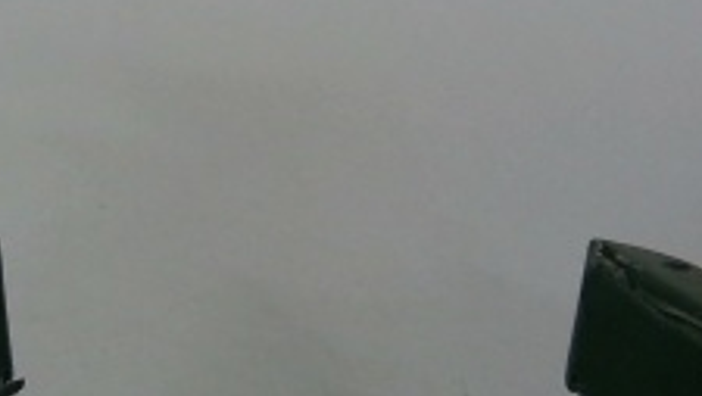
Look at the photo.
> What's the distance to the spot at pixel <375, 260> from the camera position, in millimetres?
155 millimetres
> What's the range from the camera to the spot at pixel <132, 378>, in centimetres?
13.2 centimetres
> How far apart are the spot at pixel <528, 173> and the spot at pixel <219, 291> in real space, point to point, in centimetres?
8.0 centimetres
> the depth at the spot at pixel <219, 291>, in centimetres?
14.5 centimetres
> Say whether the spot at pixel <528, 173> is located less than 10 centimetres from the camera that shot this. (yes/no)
no
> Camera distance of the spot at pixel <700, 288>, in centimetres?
8.3 centimetres
